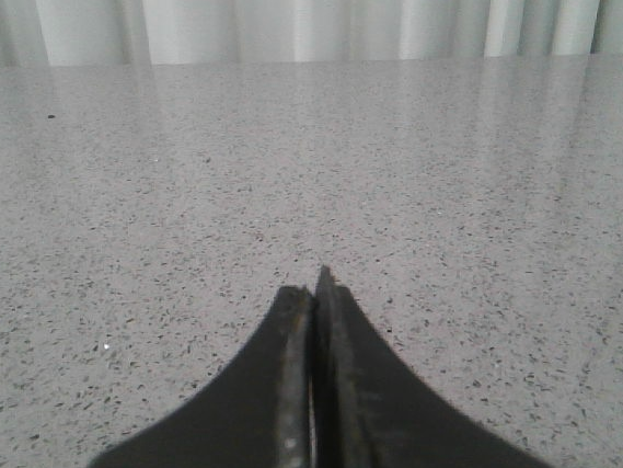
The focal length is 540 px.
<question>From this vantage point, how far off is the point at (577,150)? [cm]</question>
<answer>approx. 38.5 centimetres</answer>
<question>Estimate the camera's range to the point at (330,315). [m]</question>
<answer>approx. 0.100 metres</answer>
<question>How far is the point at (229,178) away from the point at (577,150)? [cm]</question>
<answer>approx. 24.9 centimetres</answer>
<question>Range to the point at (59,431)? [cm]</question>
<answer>approx. 18.4 centimetres</answer>
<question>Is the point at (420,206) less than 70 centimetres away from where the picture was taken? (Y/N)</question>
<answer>Y</answer>
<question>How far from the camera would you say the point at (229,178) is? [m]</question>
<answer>approx. 0.358 metres</answer>
